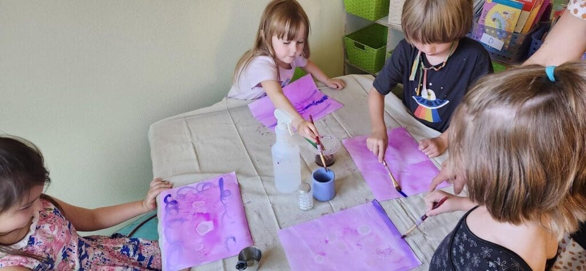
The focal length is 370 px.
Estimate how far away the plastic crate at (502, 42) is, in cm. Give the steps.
Edge pixels: (467, 35), (527, 49)
Actual size ≈ 22.6 cm
Size in the image = √((527 − 467)² + (49 − 35)²) = 62 px
Distance from the camera = focal length × actual size ÷ size in the image = 370 × 22.6 ÷ 62 = 134.9 cm
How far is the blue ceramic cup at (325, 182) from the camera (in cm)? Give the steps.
Edge pixels: (323, 168), (323, 201)
Actual size ≈ 8.7 cm
Size in the image = 201 − 168 = 33 px
Distance from the camera = focal length × actual size ÷ size in the image = 370 × 8.7 ÷ 33 = 97.5 cm
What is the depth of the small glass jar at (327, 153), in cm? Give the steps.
Edge pixels: (327, 135), (327, 167)
Actual size ≈ 9.5 cm
Size in the image = 167 − 135 = 32 px
Distance from the camera = focal length × actual size ÷ size in the image = 370 × 9.5 ÷ 32 = 109.8 cm
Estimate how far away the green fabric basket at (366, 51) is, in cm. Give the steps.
Edge pixels: (372, 23), (372, 74)
Actual size ≈ 25.2 cm
Size in the image = 74 − 23 = 51 px
Distance from the camera = focal length × actual size ÷ size in the image = 370 × 25.2 ÷ 51 = 182.8 cm
